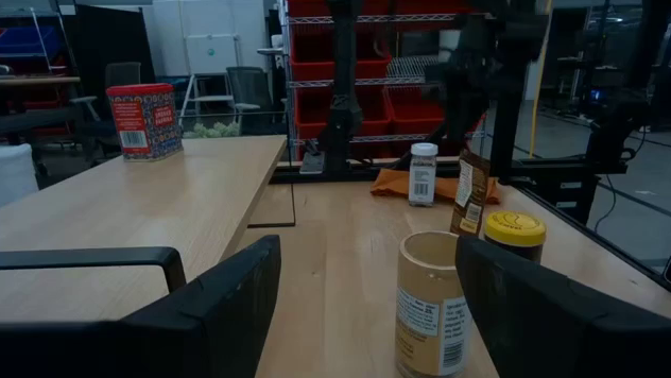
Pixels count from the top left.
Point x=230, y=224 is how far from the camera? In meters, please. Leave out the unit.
0.224
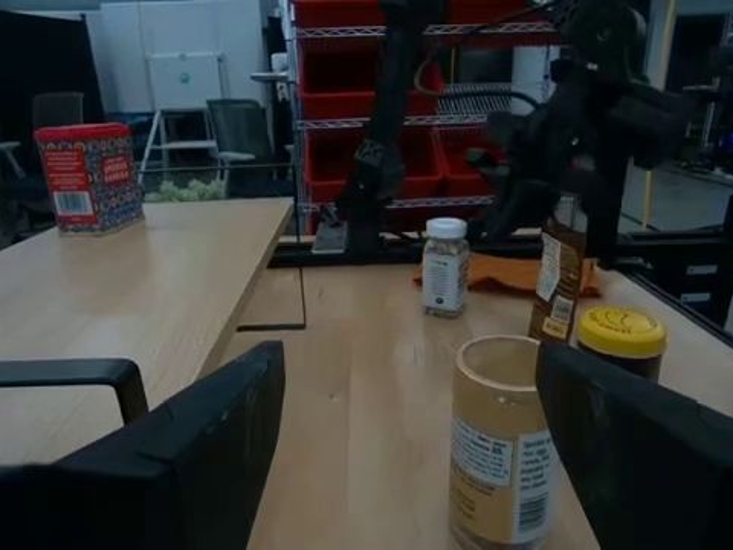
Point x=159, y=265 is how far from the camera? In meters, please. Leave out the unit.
0.316
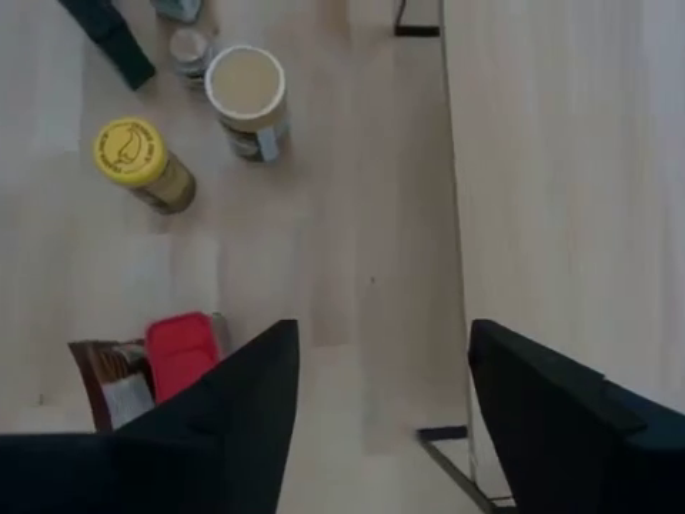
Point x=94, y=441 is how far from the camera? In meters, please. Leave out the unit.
0.035
